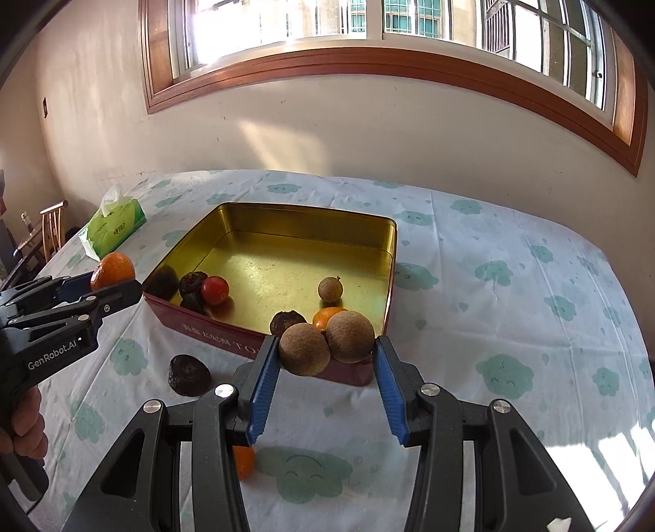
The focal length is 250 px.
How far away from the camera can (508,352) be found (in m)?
0.19

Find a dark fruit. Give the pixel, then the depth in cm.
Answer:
(189, 375), 17.1 cm

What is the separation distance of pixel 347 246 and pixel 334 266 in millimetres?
39

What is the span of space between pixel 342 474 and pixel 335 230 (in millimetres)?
259

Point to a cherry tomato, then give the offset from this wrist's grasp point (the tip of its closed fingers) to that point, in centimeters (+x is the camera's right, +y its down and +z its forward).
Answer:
(216, 290), offset (-11.2, -2.4, 10.9)

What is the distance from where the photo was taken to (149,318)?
237mm

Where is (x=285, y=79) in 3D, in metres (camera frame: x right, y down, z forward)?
(-0.097, -0.471, 0.457)

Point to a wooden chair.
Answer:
(45,229)

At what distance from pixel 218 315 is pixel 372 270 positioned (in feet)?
0.58

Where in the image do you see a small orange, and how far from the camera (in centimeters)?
(245,461), 12.7 centimeters

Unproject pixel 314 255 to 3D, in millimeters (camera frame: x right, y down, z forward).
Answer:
(-14, -28, 306)

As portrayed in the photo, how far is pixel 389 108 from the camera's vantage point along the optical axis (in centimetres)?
44.3

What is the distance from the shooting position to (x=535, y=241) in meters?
0.33

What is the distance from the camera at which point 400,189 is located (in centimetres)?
43.6

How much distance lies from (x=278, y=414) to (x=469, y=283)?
244 millimetres

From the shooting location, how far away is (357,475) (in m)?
0.14

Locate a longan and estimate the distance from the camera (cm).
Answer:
(330, 289), 23.8 cm

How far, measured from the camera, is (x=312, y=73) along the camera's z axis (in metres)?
0.43

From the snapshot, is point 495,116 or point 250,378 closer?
point 250,378

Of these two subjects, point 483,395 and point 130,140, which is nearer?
point 483,395

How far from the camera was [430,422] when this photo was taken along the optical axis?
61 millimetres

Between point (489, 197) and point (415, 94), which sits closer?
point (415, 94)
